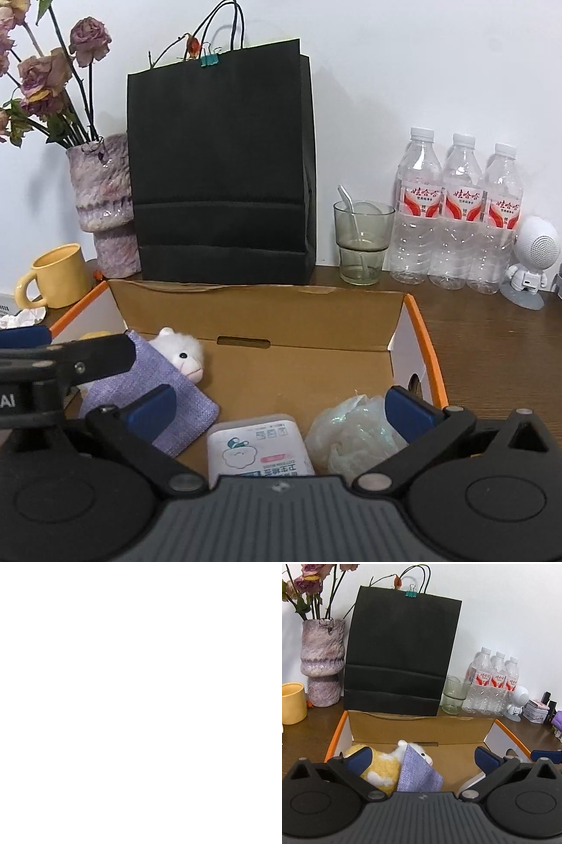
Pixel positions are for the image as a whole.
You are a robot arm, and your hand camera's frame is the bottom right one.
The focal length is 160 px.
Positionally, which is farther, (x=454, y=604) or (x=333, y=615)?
(x=333, y=615)

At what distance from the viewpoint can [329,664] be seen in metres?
0.350

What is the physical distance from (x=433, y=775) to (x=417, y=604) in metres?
0.360

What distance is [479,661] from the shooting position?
1.577ft

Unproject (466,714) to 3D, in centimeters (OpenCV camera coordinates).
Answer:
(14.8, 3.6, 52.4)

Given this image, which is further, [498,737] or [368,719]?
[498,737]

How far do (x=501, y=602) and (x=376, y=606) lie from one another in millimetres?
419

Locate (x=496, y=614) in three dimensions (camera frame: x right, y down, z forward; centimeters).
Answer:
(25.4, -30.9, 44.8)

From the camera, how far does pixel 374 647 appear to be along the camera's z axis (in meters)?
0.352

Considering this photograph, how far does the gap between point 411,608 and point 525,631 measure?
1.490 ft

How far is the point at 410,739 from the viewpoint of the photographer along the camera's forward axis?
0.326 meters

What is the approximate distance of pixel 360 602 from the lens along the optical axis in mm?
302

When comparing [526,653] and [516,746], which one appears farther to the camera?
[526,653]

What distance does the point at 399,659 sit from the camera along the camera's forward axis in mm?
373

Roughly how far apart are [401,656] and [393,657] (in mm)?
20

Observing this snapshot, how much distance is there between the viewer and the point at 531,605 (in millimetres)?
432

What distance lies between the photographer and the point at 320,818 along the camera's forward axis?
3.7cm
